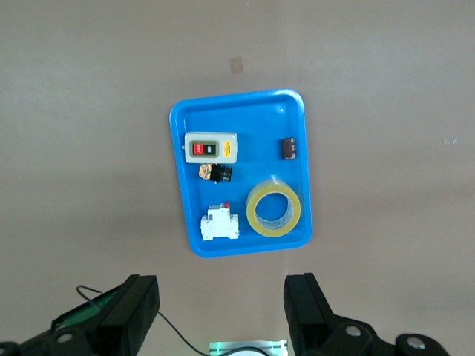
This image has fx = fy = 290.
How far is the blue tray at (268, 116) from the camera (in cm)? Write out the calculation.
True size: about 33.2 cm
Edges: (234, 94), (252, 252)
Apparent size = sqrt((252 - 234)^2 + (252 - 94)^2) = 159 px
Depth = focal length * true size / apparent size = 290 * 33.2 / 159 = 60.6 cm
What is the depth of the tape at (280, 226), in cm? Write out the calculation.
True size: about 11.6 cm
Edges: (252, 188), (292, 228)
Apparent size = sqrt((292 - 252)^2 + (228 - 188)^2) = 57 px
Depth = focal length * true size / apparent size = 290 * 11.6 / 57 = 59.0 cm
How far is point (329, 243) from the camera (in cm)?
65.4
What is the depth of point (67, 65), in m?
0.562
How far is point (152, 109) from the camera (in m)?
0.583
